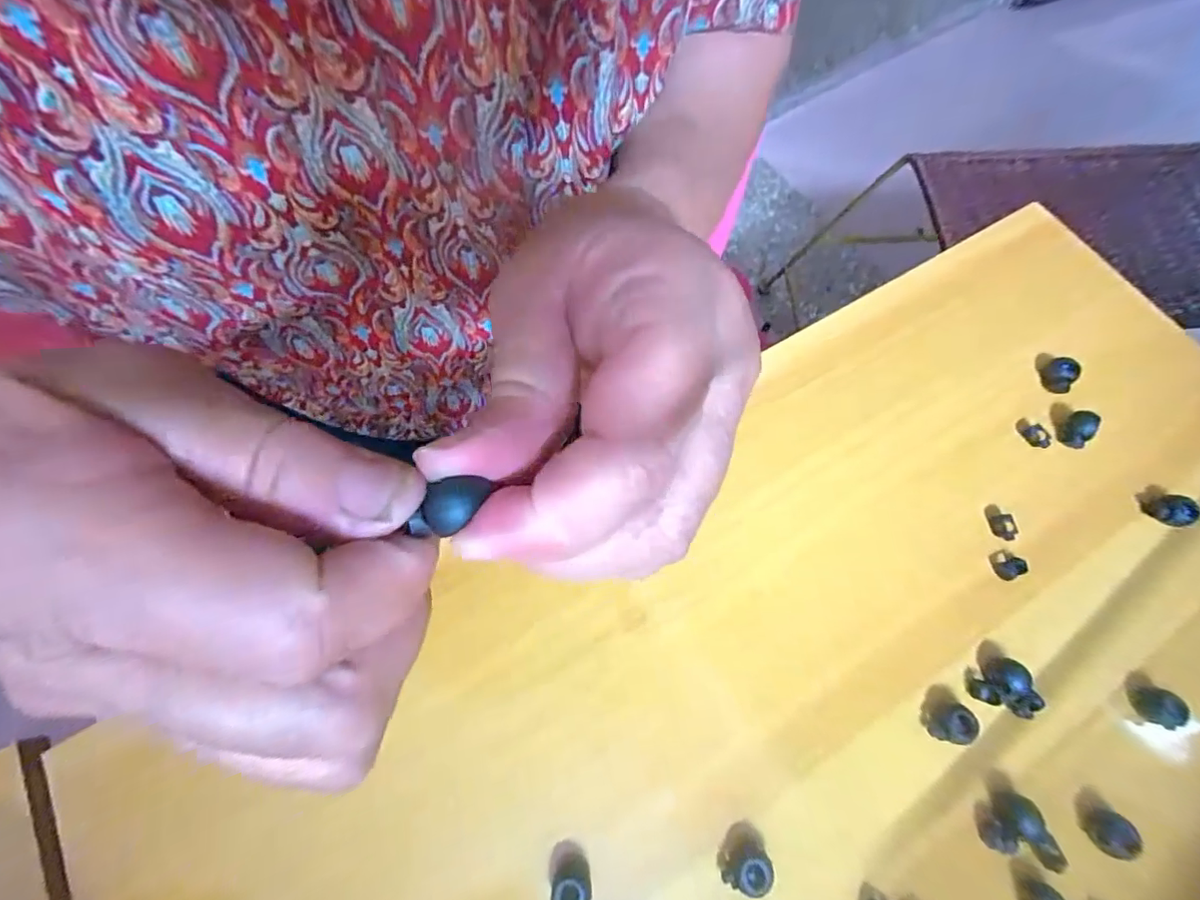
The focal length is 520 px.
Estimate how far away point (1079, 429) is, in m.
0.28
